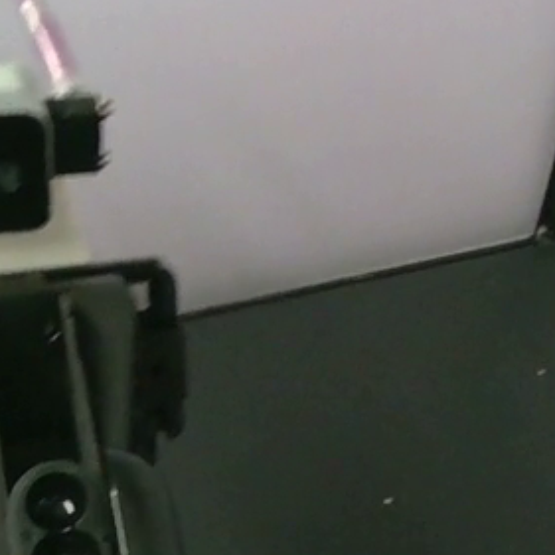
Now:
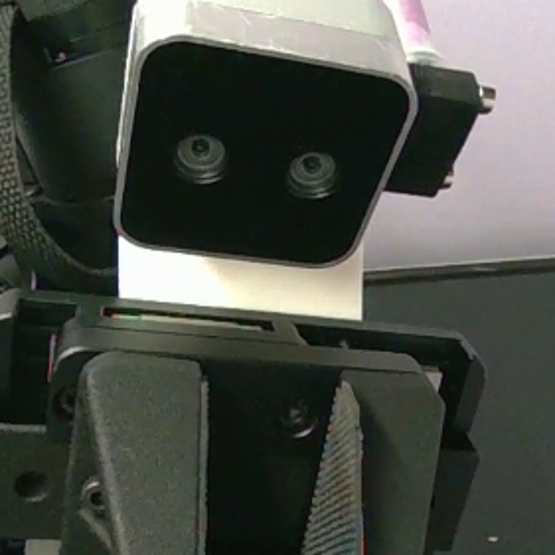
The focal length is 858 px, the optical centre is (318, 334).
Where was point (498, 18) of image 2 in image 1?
[329, 54]
